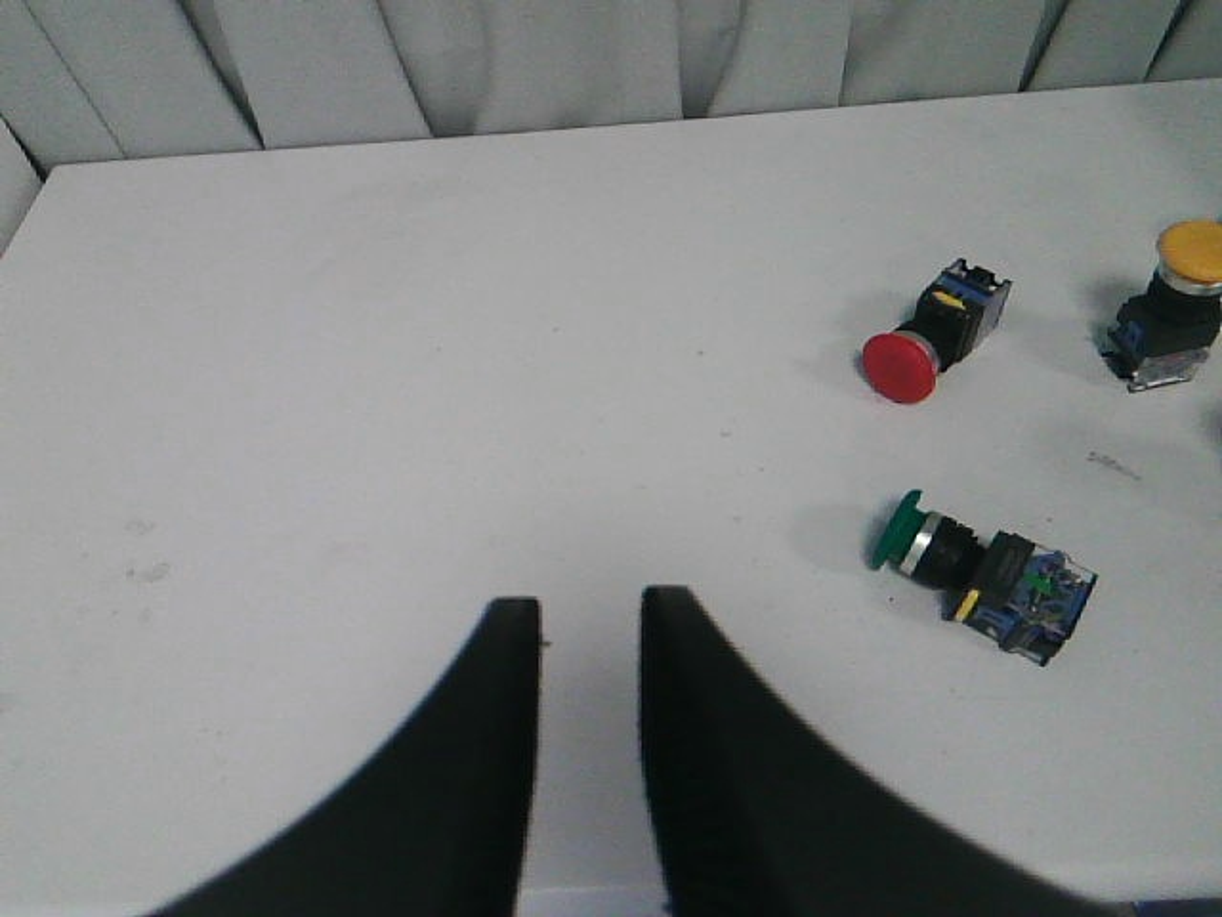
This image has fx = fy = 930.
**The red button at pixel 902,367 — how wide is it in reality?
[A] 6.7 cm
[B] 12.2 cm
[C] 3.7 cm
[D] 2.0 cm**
[C] 3.7 cm

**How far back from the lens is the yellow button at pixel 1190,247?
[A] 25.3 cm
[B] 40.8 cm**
[B] 40.8 cm

